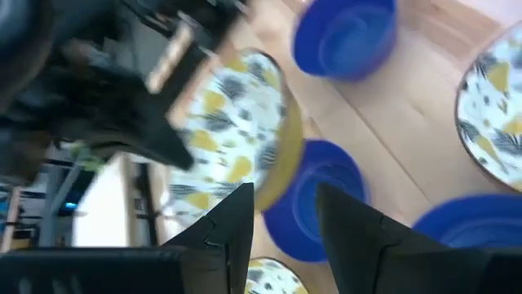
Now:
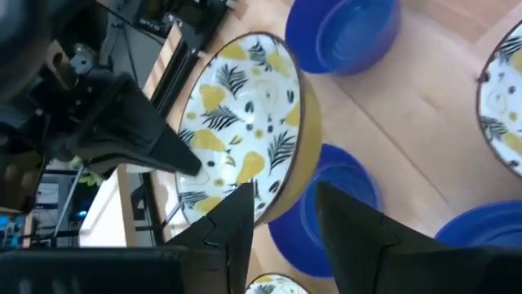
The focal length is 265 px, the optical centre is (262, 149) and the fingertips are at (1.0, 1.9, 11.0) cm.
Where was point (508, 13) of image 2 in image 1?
[489, 35]
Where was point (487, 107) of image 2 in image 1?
[464, 111]
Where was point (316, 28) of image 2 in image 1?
[321, 36]
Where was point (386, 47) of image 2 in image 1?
[382, 58]
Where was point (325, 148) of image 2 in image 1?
[322, 143]
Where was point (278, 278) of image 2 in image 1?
[268, 263]
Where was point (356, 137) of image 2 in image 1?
[349, 136]
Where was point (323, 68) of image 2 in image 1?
[324, 72]
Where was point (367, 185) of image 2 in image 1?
[357, 181]
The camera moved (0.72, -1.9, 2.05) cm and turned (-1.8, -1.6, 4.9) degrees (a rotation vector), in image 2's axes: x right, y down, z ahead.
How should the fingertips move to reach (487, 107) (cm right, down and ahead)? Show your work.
Match in image 1: (464, 111)
Lens distortion: small
With the camera's turn undone = (464, 111) rotated by (1.8, 1.6, -4.9) degrees = (473, 84)
Disparity in y = 84 - 107 = -23 px
Pixels from centre = 84 - 149 = -65 px
Depth = (focal length * move down - pixels from centre * move ahead) / disparity = (265 * (-1.9) - (-65) * 2.05) / (-23) = (-503.5 - (-133.25)) / (-23) = -370.25 / (-23) = 16.1 cm
Right of the camera ≈ 13.9 cm
Down from the camera ≈ -2.6 cm
From the fingertips = (right, down, depth) - fingertips = (13.9, -2.6, 16.1) - (1.0, 1.9, 11.0) = (12.9, -4.5, 5.1) cm
If I closed now, would that point be between the fingertips? no
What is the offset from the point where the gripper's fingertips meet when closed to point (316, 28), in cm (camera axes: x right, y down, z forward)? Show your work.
Match in image 1: (321, 36)
Lens distortion: small
With the camera's turn undone = (321, 36) rotated by (1.8, 1.6, -4.9) degrees = (319, 20)
Disparity in y = 20 - 28 = -8 px, too small to triangulate
Estimated depth ≈ 31.0 cm
Right of the camera = (x - centre x) * depth / focal length = (316 - 262) * 31.0 / 265 = 6.3 cm
Down from the camera = (y - centre y) * depth / focal length = (28 - 149) * 31.0 / 265 = -14.2 cm
From the fingertips = (right, down, depth) - fingertips = (6.3, -14.2, 31.0) - (1.0, 1.9, 11.0) = (5.3, -16.1, 20.0) cm
If I closed now, would that point be between the fingertips? no
